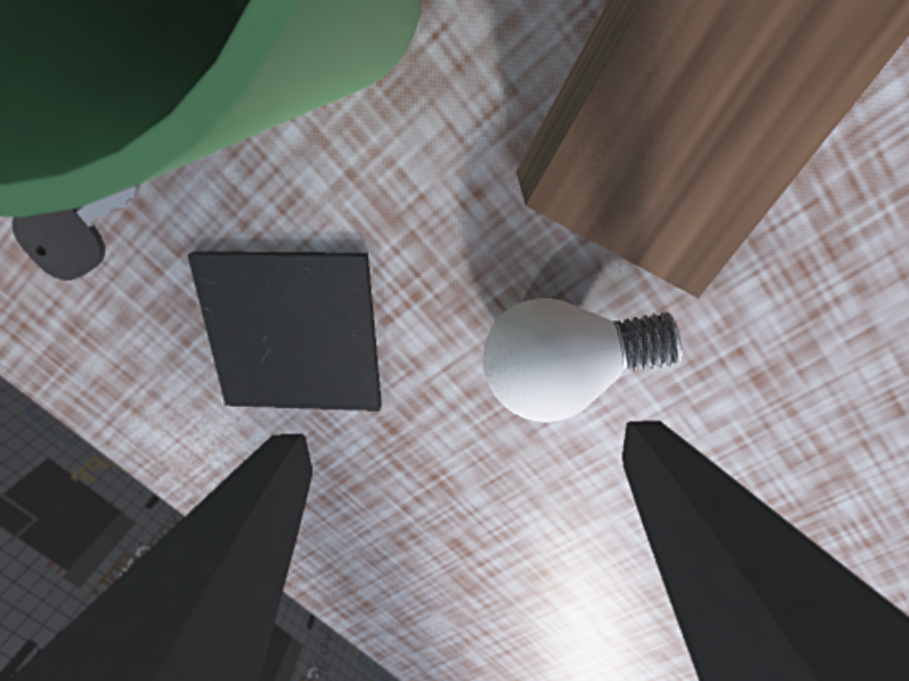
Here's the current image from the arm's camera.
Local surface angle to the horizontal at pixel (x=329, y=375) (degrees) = 0
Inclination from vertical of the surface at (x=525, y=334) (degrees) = 34
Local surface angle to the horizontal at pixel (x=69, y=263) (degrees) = 0
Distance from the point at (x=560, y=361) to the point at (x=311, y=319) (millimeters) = 89
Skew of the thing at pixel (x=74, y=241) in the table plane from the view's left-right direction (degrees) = 29
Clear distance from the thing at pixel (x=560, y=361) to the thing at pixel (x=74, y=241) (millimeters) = 124
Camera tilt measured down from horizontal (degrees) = 63
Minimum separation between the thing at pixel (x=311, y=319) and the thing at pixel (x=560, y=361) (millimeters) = 41
